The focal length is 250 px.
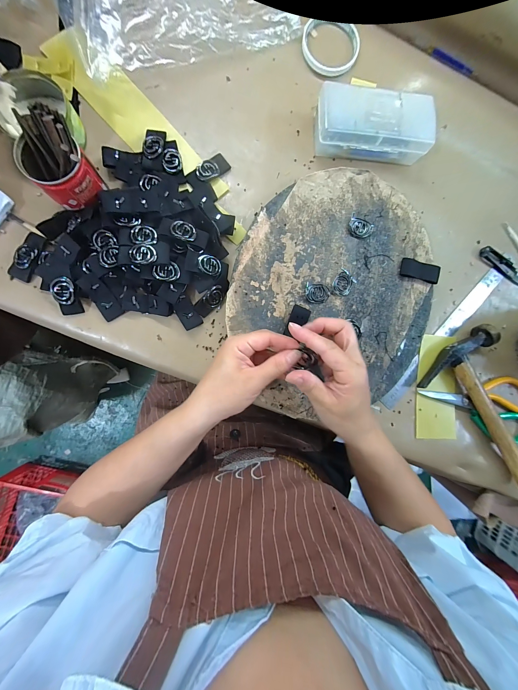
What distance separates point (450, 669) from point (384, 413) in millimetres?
247

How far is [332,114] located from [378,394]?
38.6 cm

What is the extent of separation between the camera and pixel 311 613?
0.595 ft

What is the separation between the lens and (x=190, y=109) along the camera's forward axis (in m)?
0.357

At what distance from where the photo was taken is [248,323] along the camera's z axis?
1.097 feet

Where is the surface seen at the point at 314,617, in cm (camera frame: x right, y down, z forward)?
(4.0, 19.9, 18.0)

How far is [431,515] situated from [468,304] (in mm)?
315

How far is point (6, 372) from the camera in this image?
0.603m

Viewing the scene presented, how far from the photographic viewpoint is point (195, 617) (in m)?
0.157

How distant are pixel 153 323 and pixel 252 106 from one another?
353mm

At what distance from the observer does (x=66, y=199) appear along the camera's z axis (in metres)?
0.289

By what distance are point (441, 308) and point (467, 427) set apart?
0.626 feet

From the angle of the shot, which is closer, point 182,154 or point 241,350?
point 241,350

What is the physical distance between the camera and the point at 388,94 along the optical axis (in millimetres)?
347

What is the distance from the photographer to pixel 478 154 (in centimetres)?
40.7

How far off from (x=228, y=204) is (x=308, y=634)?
44.9 cm

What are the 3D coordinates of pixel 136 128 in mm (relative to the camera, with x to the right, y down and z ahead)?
(-169, -299, 339)

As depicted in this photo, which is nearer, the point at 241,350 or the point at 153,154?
the point at 241,350

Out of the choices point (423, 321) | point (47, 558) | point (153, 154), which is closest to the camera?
point (47, 558)

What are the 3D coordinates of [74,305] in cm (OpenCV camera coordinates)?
(-23.5, -5.0, 31.4)

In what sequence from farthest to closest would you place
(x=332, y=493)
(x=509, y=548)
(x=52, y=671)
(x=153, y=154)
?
(x=509, y=548) → (x=153, y=154) → (x=332, y=493) → (x=52, y=671)

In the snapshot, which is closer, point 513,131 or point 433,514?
point 433,514

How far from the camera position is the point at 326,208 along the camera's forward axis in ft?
1.166
